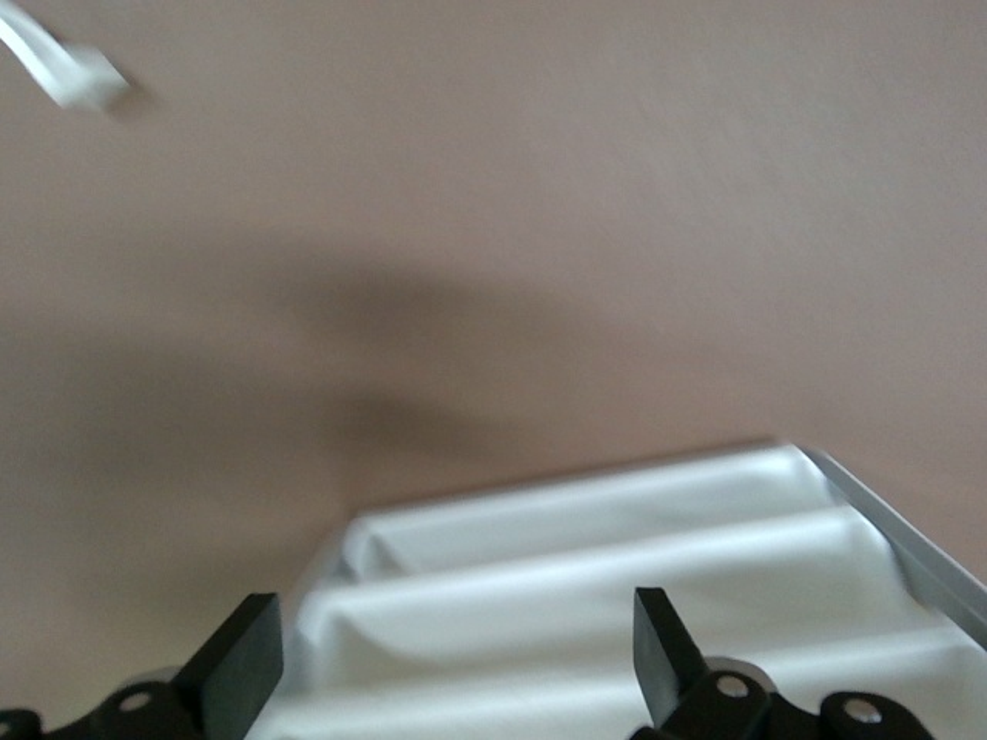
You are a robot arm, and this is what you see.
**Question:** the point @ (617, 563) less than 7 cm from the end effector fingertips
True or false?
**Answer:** False

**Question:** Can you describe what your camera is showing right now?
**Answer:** Two black gripper fingers reach in from the bottom of a blurry view, with a white ridged object with a grey edge behind them, a brownish-pink surface with soft shadows, and a bit of something white in the top left corner.

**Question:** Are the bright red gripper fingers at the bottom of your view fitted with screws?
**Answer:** The gripper fingers are black, not red, and they do have round silver screws or bolts.

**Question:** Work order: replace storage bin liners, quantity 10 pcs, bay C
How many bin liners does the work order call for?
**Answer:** 10 pcs

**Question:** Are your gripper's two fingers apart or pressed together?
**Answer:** Spread apart

